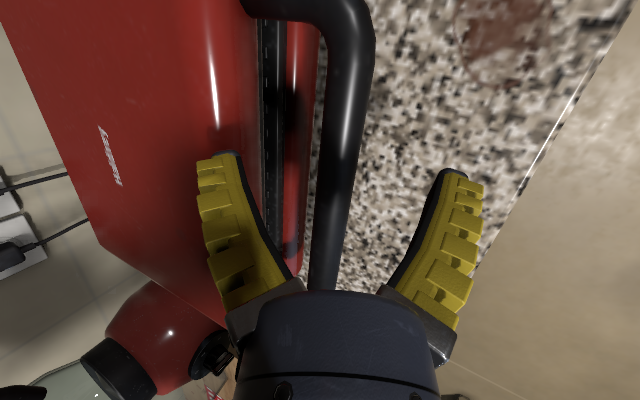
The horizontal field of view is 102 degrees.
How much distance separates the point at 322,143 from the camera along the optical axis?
0.444 feet

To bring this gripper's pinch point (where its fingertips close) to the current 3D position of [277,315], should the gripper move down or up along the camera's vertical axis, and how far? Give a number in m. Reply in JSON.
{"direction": "down", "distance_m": 0.033}

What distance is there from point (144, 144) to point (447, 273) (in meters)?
0.183

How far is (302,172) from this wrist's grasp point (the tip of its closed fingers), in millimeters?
110

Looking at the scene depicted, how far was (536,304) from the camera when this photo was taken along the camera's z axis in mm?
1121

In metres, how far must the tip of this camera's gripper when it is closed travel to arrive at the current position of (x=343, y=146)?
0.022

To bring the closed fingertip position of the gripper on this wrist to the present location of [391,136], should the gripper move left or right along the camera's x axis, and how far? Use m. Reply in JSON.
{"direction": "right", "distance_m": 0.050}

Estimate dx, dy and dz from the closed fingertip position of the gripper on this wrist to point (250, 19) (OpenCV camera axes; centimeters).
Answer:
(-4.2, -8.2, 0.6)

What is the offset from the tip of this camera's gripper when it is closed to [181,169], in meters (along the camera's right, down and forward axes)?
(-0.093, -0.013, 0.037)

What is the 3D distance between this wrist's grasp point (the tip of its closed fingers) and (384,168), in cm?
11.9

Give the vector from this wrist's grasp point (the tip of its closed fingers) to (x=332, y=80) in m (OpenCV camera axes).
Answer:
(-0.003, -0.048, -0.005)

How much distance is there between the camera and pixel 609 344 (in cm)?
105.3

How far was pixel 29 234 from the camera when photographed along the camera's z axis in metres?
0.382

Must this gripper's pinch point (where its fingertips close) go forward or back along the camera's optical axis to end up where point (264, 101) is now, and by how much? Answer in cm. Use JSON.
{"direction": "forward", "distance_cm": 6.9}

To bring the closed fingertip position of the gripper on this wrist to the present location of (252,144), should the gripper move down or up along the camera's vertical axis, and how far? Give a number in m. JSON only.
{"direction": "up", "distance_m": 0.027}

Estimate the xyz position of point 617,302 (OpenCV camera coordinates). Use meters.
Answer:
(1.112, 0.383, 0.978)

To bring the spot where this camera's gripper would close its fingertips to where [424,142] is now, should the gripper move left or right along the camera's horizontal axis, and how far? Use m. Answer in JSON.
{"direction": "right", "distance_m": 0.073}

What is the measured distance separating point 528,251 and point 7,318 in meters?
1.462

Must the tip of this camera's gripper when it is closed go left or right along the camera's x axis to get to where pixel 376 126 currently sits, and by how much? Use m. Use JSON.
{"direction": "right", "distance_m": 0.038}

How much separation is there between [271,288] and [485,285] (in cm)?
140.5
